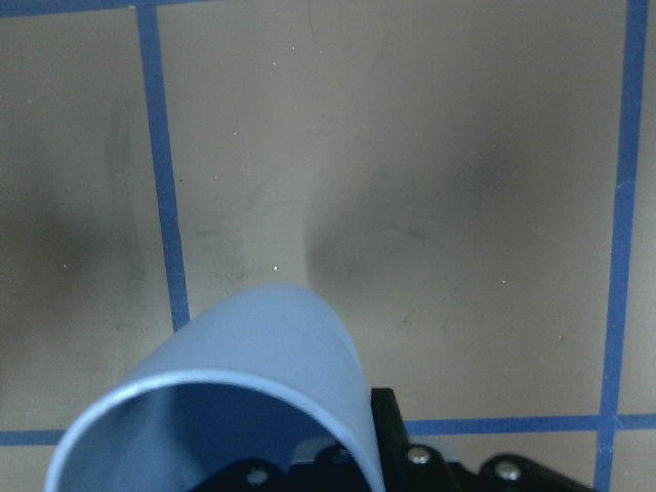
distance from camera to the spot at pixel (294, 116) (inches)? 9.4 in
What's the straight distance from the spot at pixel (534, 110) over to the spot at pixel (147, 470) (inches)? 8.9 in
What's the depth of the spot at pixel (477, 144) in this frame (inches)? 9.4 in
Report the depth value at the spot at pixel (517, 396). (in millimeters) 266 mm
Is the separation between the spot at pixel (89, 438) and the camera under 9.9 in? yep
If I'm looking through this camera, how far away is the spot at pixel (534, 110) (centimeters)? 23.4 cm
